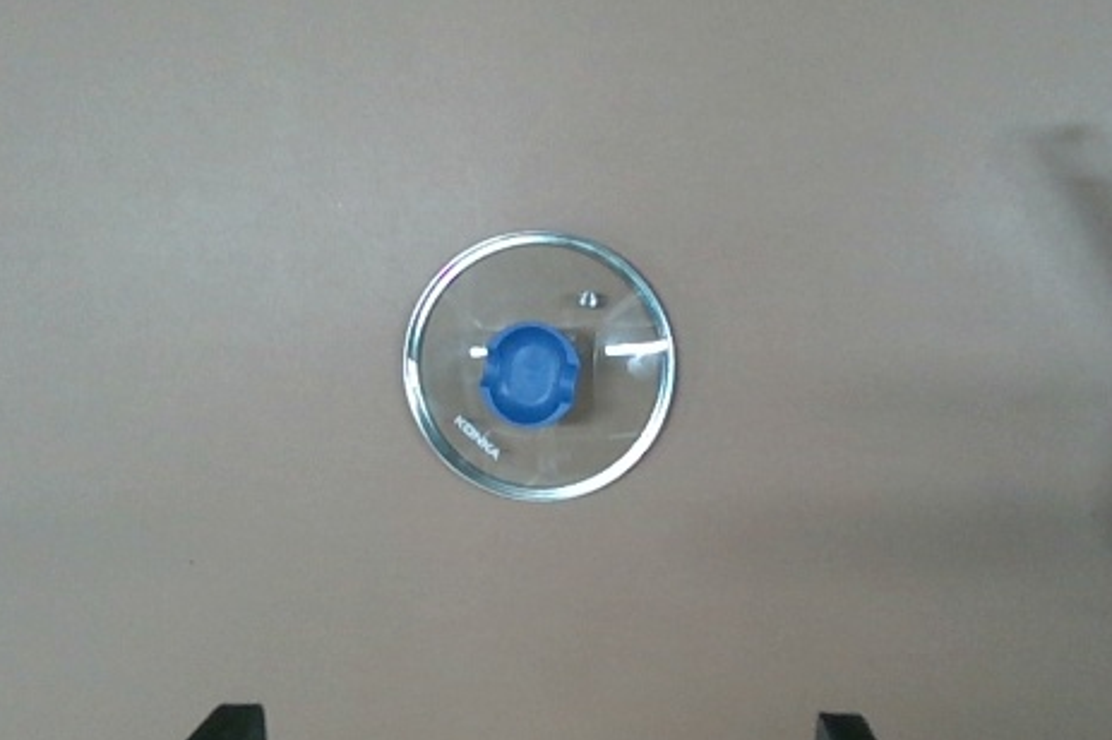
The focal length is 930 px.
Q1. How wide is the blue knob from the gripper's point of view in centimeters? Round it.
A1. roughly 5 cm

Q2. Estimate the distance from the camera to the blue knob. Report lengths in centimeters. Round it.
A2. I'd estimate 54 cm.

